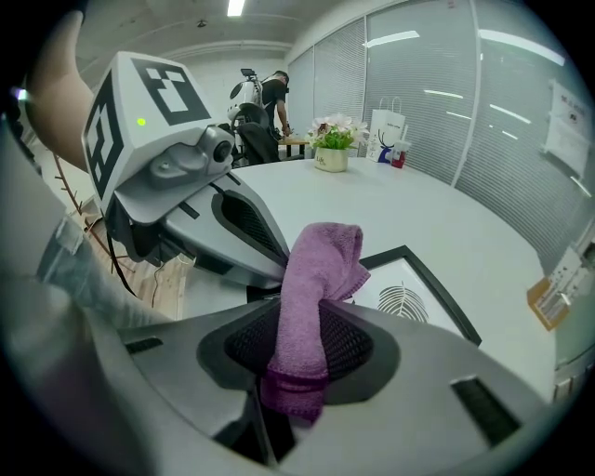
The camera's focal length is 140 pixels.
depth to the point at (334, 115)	35.3 centimetres
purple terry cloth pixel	(321, 265)
